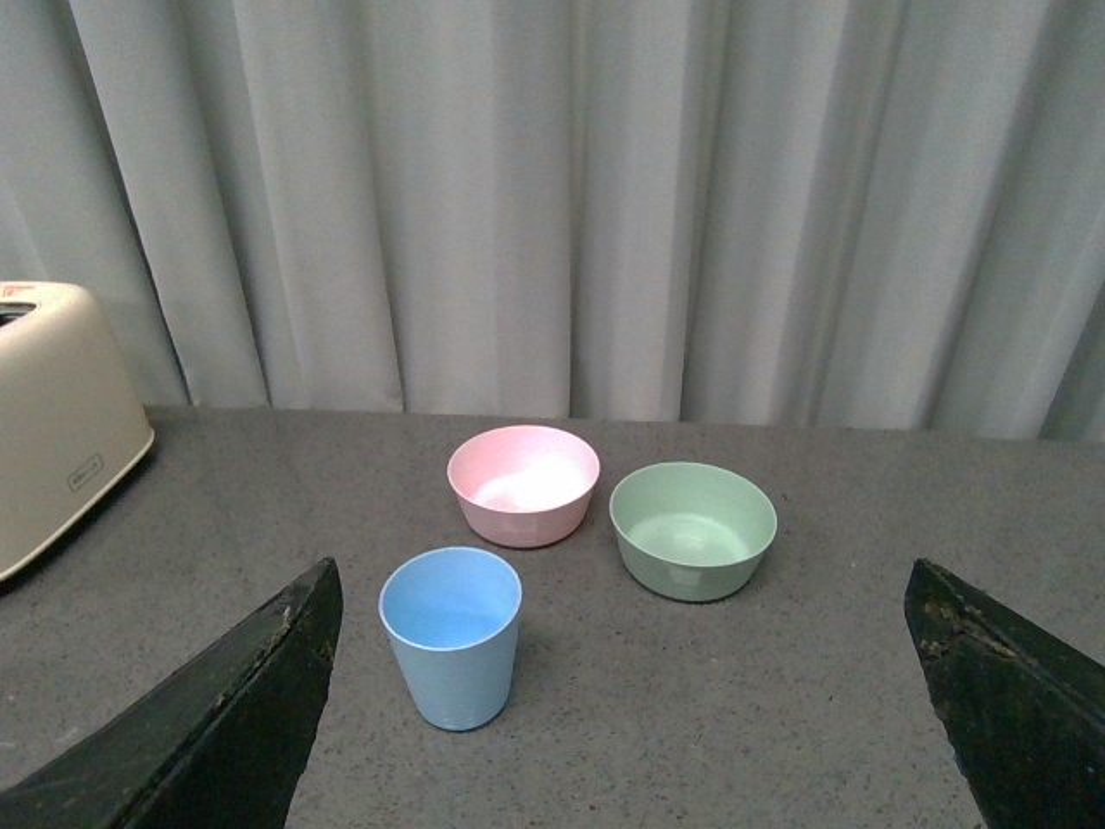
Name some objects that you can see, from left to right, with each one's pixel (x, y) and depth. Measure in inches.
cream toaster: [73, 420]; 21.1 in
blue cup: [449, 615]; 16.9 in
pink bowl: [525, 486]; 23.6 in
green bowl: [686, 531]; 21.6 in
gray curtain: [879, 213]; 24.9 in

